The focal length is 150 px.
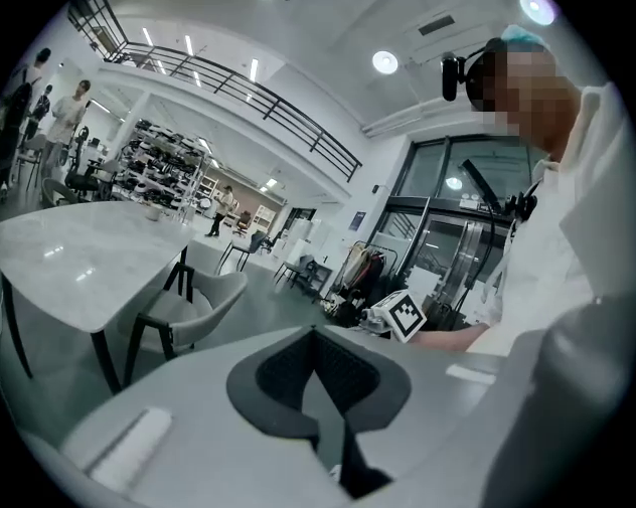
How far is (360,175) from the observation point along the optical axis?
371.1 centimetres

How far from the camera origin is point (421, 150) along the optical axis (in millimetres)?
2908

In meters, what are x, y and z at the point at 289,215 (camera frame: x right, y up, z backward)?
(-1.108, 1.486, -5.716)

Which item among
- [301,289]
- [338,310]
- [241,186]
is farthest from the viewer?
[241,186]

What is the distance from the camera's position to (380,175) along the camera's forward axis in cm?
312.0

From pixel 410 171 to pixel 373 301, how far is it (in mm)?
3174

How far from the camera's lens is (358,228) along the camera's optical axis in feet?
10.23

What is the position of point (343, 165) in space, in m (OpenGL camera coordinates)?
(0.683, 2.339, -3.646)

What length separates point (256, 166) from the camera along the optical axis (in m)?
4.34

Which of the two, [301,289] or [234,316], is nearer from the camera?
[234,316]

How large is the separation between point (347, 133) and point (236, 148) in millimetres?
3106

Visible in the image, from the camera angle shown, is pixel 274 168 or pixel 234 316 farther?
pixel 274 168

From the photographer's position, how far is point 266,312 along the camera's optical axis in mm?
1864

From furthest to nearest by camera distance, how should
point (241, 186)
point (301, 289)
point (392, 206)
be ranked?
point (241, 186)
point (301, 289)
point (392, 206)

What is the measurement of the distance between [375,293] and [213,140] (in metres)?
5.49

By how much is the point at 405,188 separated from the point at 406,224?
3.307 feet

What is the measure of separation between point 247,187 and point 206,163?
8.609 feet

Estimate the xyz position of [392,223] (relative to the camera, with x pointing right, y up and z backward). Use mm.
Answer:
(1554, 625, -2938)

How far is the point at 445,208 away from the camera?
1.98m

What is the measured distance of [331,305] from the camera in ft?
8.24

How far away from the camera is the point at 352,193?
12.096 feet

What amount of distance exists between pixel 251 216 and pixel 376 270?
4.99 meters

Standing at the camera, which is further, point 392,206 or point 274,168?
point 274,168
